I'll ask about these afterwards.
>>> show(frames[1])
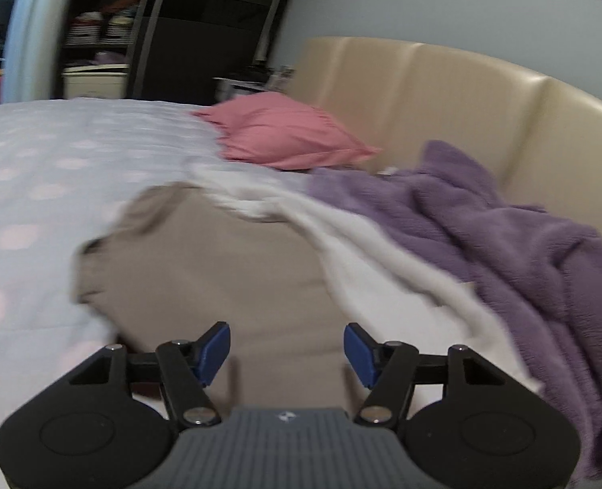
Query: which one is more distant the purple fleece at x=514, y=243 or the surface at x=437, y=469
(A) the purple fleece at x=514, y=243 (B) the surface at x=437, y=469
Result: (A) the purple fleece at x=514, y=243
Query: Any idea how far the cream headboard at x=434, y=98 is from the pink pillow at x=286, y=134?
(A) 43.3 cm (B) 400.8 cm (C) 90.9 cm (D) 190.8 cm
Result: (A) 43.3 cm
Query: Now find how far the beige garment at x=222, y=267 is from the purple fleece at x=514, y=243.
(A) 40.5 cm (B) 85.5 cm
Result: (A) 40.5 cm
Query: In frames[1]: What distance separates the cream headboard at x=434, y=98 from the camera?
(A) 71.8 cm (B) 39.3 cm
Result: (A) 71.8 cm
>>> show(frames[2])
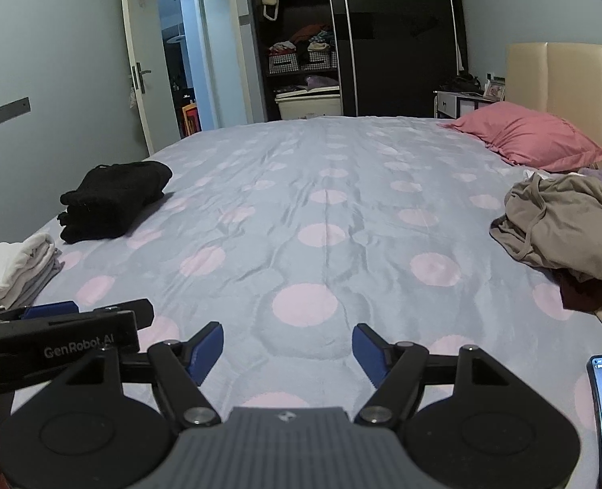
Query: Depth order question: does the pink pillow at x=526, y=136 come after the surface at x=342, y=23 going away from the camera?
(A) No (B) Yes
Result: (A) No
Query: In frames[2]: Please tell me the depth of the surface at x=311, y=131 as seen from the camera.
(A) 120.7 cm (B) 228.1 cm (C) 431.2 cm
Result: (A) 120.7 cm
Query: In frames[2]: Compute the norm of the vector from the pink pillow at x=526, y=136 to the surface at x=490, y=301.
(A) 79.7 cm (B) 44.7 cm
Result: (A) 79.7 cm
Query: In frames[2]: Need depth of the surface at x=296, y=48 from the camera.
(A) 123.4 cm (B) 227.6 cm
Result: (B) 227.6 cm
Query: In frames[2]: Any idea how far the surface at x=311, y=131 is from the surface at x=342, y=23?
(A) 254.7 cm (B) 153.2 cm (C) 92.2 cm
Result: (B) 153.2 cm
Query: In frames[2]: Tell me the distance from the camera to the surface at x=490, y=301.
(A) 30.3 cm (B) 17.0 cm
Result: (A) 30.3 cm
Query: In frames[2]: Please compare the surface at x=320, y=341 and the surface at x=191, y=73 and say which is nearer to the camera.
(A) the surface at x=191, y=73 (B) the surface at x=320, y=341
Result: (B) the surface at x=320, y=341
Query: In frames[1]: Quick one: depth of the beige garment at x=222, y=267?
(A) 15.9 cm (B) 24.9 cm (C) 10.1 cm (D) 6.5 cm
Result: (B) 24.9 cm
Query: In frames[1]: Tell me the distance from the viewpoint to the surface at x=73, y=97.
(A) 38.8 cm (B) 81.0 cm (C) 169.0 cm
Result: (C) 169.0 cm
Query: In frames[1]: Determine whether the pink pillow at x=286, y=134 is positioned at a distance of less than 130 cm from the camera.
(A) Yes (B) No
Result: (A) Yes
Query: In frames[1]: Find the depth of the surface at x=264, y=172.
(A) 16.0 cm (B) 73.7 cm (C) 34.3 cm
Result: (B) 73.7 cm
